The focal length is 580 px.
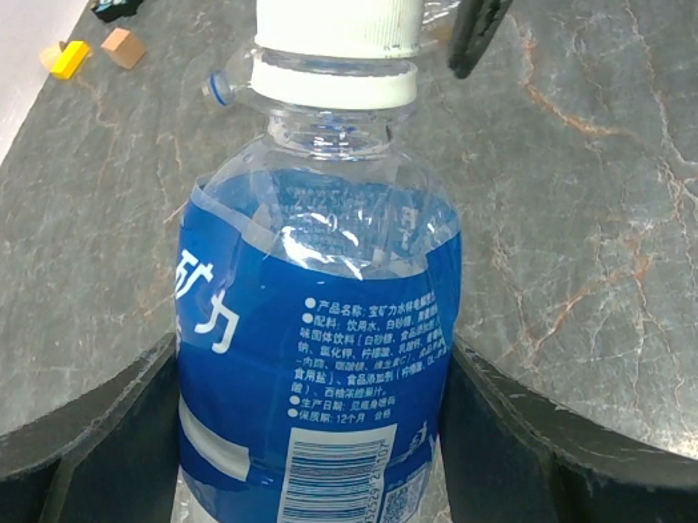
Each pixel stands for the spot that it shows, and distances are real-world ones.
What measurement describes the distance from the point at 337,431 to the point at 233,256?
38mm

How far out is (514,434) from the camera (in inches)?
3.47

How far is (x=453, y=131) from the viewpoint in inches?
16.88

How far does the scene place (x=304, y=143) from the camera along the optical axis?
10.2 cm

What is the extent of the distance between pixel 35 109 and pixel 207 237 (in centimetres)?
69.9

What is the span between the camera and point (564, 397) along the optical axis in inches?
12.37

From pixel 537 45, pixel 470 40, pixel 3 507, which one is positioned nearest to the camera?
pixel 3 507

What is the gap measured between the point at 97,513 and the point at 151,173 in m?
0.497

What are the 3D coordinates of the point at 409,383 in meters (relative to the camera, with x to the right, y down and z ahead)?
(0.011, 0.023, 0.108)

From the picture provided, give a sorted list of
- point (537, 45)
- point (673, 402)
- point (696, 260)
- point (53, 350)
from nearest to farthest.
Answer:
1. point (673, 402)
2. point (696, 260)
3. point (537, 45)
4. point (53, 350)

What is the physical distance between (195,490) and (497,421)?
73 millimetres

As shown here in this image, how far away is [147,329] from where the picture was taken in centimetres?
44.8

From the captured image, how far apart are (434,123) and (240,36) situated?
0.263 metres

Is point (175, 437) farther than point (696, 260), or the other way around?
point (696, 260)

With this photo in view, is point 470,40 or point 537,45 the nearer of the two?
point 470,40

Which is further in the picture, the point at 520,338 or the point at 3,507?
the point at 520,338

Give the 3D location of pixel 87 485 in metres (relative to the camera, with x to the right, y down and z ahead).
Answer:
(-0.036, 0.030, 0.075)

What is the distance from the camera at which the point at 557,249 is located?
35.6 centimetres

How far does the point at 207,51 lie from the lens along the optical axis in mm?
599

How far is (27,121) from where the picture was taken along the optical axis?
0.676m

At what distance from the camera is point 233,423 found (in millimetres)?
109

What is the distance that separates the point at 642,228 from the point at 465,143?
0.438 feet

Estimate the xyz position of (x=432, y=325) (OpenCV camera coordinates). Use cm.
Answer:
(1.5, 1.2, 10.9)
